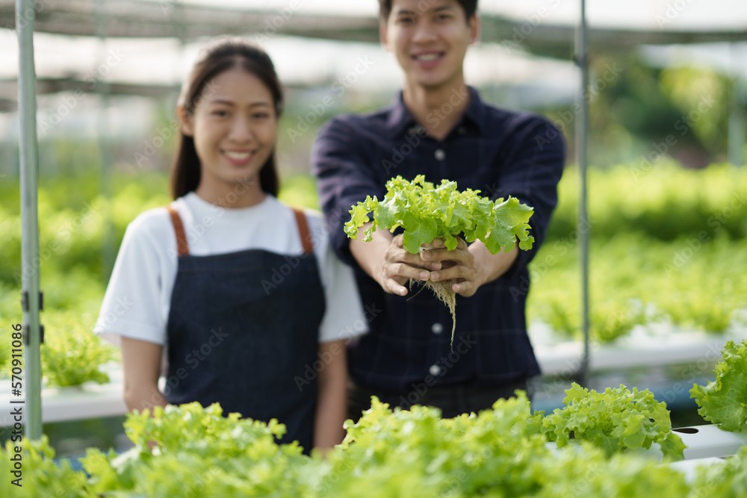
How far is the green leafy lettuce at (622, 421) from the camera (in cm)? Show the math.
Edge pixels: (541, 429), (682, 439)
True span ≈ 36.9 cm
Apparent span = √((682 − 541)² + (439 − 429)²) = 141 px
Focal length ≈ 680 px
Depth = focal length × true span ÷ apparent span = 680 × 36.9 ÷ 141 = 178.0 cm
